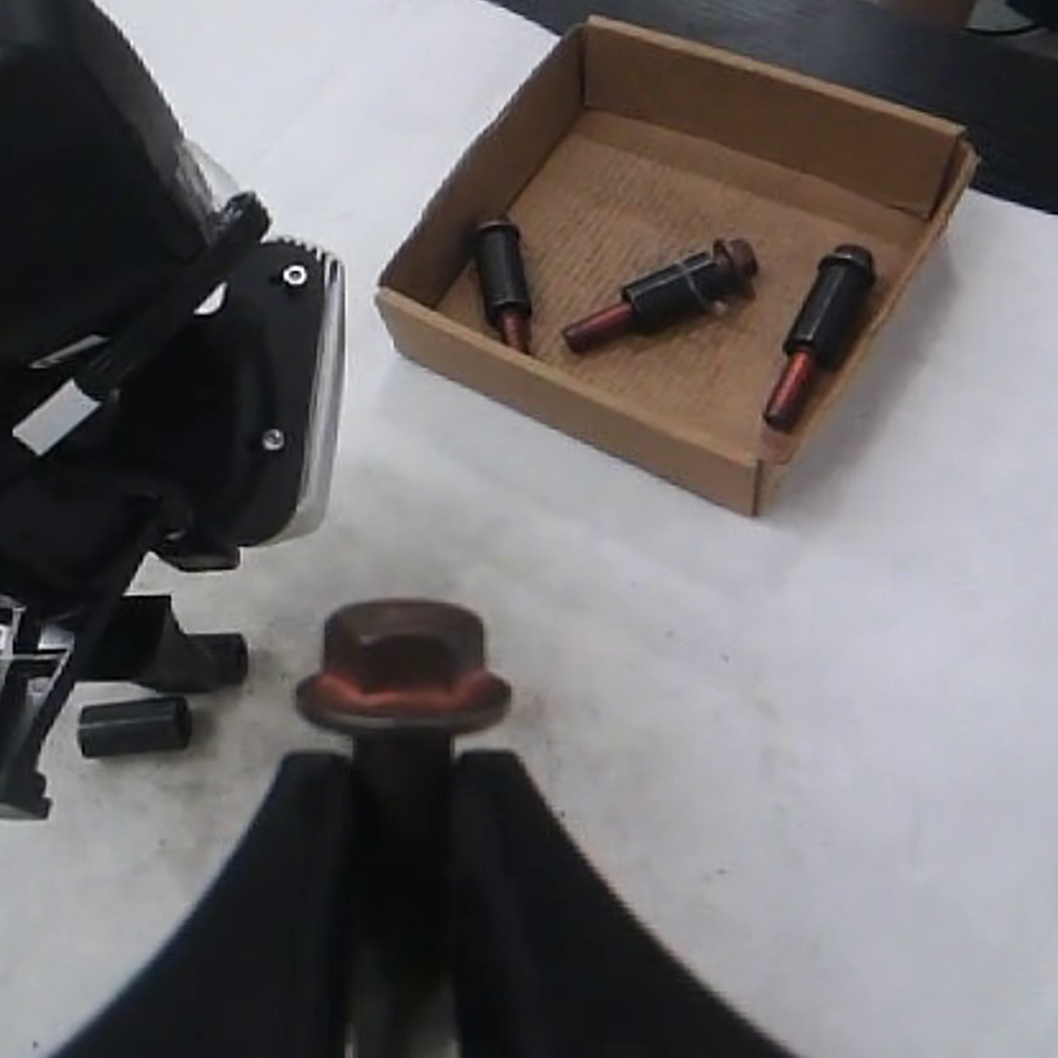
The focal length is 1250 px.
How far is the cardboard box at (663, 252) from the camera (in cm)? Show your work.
Actual size ≈ 15.7 cm
Edges: (576, 437), (753, 63)
Size in pixels = √((753 − 576)² + (437 − 63)²) = 414 px
Depth = focal length × actual size ÷ size in pixels = 1250 × 15.7 ÷ 414 = 47.4 cm
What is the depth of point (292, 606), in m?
0.441
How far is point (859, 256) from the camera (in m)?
0.447
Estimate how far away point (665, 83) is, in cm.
49.1
